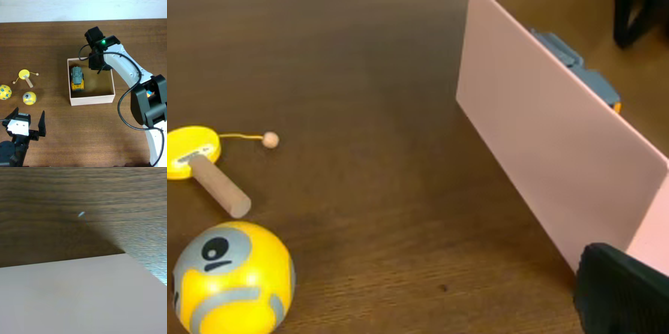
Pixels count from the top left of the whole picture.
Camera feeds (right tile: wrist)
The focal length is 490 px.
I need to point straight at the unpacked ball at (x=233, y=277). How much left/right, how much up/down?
To center the unpacked ball at (x=233, y=277) on the tool axis, the gripper moves 5.0 cm to the left and 9.0 cm down.
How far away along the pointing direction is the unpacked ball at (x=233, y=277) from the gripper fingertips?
The fingertips would come level with the unpacked ball at (x=233, y=277) after a forward move of 8.5 cm.
